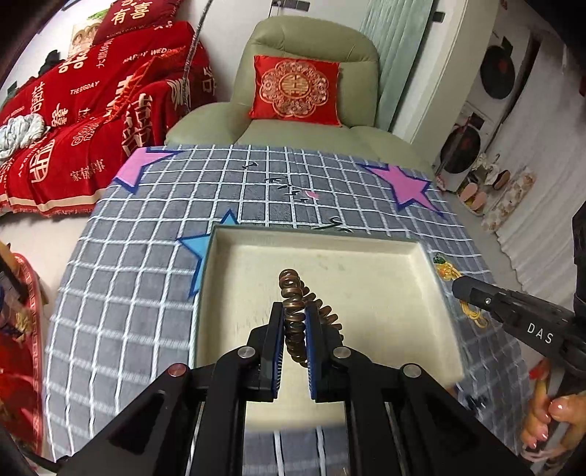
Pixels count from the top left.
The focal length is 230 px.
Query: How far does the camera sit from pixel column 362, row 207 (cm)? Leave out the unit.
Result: 37.6
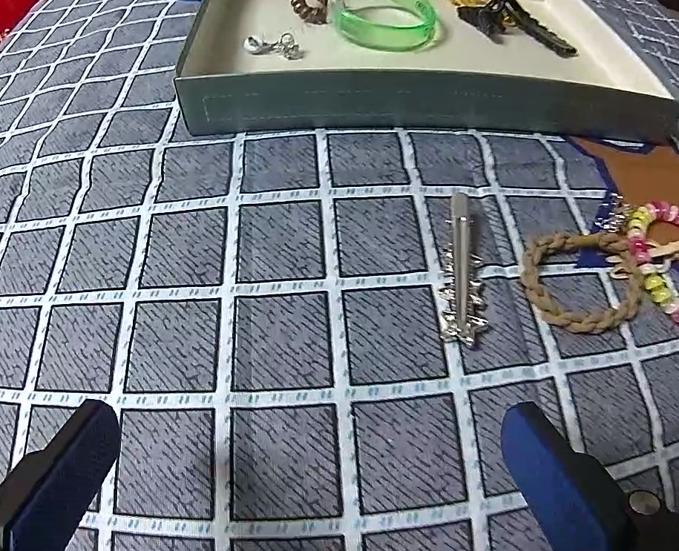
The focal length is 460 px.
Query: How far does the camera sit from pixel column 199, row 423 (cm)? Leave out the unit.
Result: 13.8
